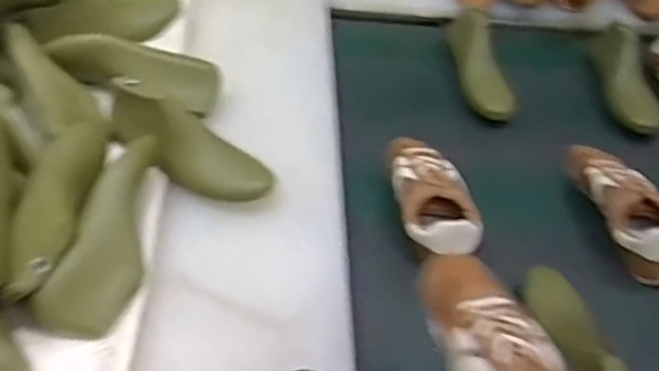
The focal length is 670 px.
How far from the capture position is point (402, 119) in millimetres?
1169

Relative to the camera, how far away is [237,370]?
2.234 ft

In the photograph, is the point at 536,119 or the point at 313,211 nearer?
the point at 313,211

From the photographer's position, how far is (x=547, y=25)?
135.4 centimetres

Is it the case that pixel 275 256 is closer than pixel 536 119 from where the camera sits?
Yes

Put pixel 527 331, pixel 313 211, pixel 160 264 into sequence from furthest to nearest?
pixel 313 211
pixel 160 264
pixel 527 331

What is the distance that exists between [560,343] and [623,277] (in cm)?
15.8

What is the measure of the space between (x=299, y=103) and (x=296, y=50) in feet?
0.382

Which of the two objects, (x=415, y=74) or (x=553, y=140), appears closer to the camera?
(x=553, y=140)

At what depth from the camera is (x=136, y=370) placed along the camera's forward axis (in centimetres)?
66.8

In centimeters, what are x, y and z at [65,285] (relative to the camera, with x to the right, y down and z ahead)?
(-27.8, 10.5, 69.4)

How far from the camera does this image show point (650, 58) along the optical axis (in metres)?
1.267

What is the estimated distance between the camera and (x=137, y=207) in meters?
0.775

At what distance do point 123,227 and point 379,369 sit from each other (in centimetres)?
33.2

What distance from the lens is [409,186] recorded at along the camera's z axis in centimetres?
91.6

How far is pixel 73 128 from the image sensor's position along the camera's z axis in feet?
2.771

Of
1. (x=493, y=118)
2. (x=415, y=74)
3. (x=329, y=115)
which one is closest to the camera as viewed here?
(x=329, y=115)

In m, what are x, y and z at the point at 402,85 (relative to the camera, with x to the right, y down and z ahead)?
(0.137, -0.188, 1.276)

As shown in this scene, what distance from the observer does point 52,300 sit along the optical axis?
688 millimetres

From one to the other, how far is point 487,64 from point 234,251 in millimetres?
616

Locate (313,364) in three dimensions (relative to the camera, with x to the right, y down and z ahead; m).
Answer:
(-0.017, 0.185, 0.698)

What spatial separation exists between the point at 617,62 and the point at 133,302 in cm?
93.5

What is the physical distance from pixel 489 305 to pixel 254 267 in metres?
0.293
